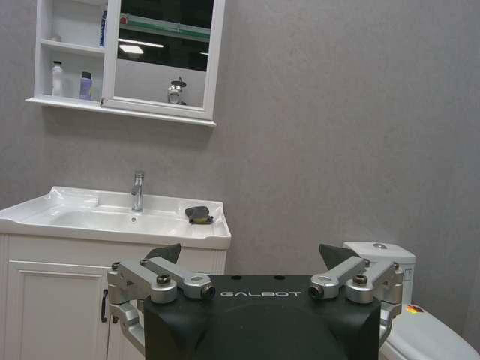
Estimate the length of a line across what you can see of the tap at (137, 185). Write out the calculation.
Physical size ~ 18.2 cm
Opposite edges: (136, 211), (138, 171)
Apparent size = sqrt((138 - 136)**2 + (211 - 171)**2) = 40 px
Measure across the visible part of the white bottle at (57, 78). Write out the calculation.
Physical size ~ 13.6 cm
Opposite edges: (57, 61), (57, 95)
Apparent size = 95 - 61 = 34 px
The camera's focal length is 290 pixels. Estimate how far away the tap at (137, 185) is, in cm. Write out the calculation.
Depth = focal length * physical size / apparent size = 290 * 18.2 / 40 = 131.9 cm
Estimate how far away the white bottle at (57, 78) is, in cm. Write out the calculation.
Depth = focal length * physical size / apparent size = 290 * 13.6 / 34 = 116.0 cm
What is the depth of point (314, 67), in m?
1.352
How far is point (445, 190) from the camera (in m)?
1.501
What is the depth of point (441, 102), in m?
1.435
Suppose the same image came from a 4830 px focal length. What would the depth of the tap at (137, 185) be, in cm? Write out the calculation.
Depth = focal length * physical size / apparent size = 4830 * 18.2 / 40 = 2197.7 cm
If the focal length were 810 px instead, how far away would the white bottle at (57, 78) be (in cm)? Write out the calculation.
Depth = focal length * physical size / apparent size = 810 * 13.6 / 34 = 324.0 cm
